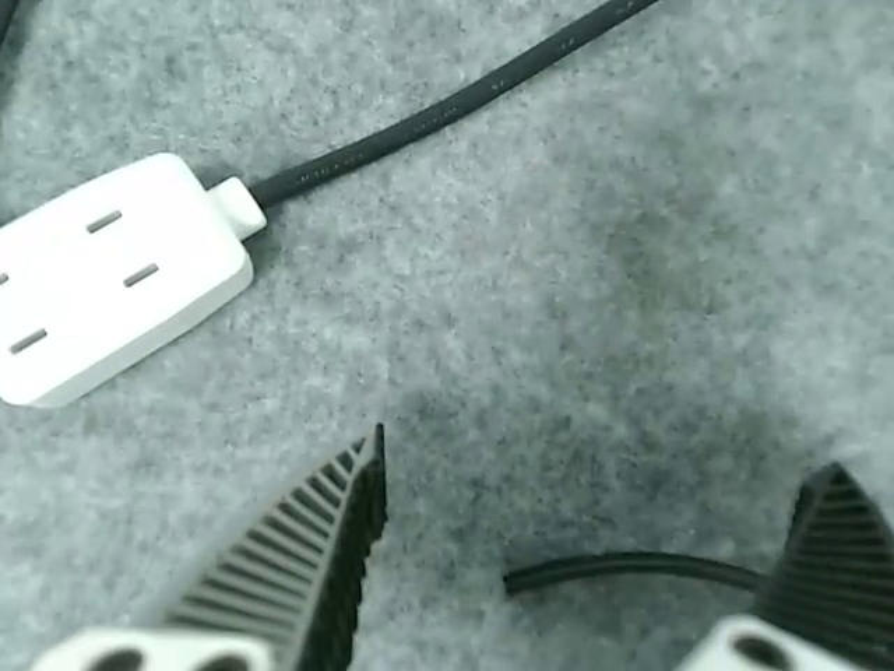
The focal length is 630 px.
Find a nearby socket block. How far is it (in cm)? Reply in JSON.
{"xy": [112, 280], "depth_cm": 11.5}
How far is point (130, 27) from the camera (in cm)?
13.9
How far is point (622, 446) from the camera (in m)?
0.14
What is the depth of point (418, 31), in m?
0.14
